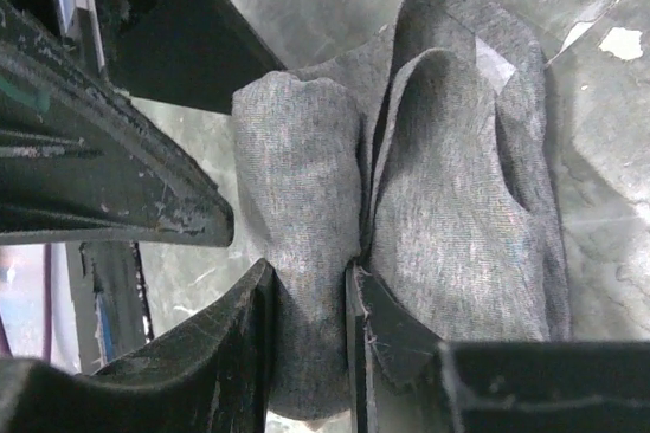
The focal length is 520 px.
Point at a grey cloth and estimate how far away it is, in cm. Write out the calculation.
Location: (393, 172)
Opposite edges: (245, 221), (547, 172)
Apparent size = √((547 - 245)² + (221 - 172)²) = 306 px
Actual size ≈ 7.8 cm
Distance from the camera = focal length × actual size / apparent size = 520 × 7.8 / 306 = 13.3 cm
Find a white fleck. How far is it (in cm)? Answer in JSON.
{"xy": [619, 44], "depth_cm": 10.6}
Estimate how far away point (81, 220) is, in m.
0.125
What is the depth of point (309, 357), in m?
0.132
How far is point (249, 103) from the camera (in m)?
0.133
